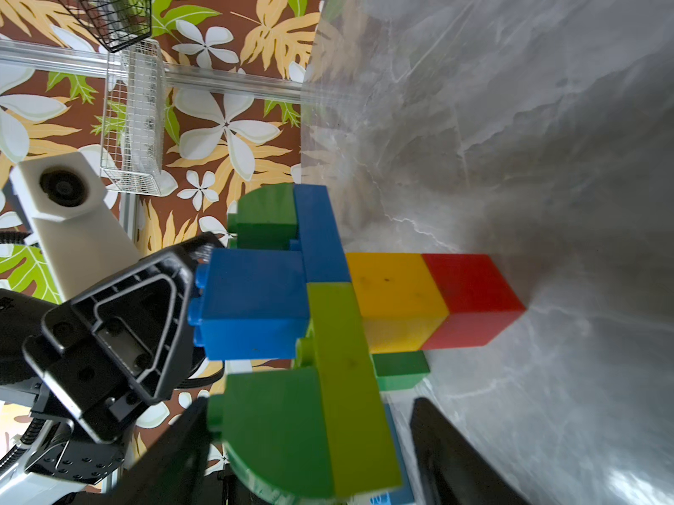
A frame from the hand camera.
depth from camera for pixel column 272, row 357
(1) 113 millimeters
(2) 182 millimeters
1
Guess how far pixel column 525, row 148 is from the lens.
(1) 224 millimeters
(2) 375 millimeters
(3) 134 millimeters
(4) 80 millimeters
3
Does pixel column 514, row 430 appear closer to the camera than pixel column 300, row 401 in this picture?
(1) Yes
(2) No
2
camera to pixel column 516, row 437 longer than camera to pixel column 238, row 133?
(1) No
(2) Yes
1
Distance between pixel column 272, row 357 and pixel column 516, row 437 please
(1) 252 millimeters
(2) 115 millimeters
(3) 551 millimeters
2
the camera and pixel column 435, row 279 more than 300 millimeters apart?
(1) Yes
(2) No
2
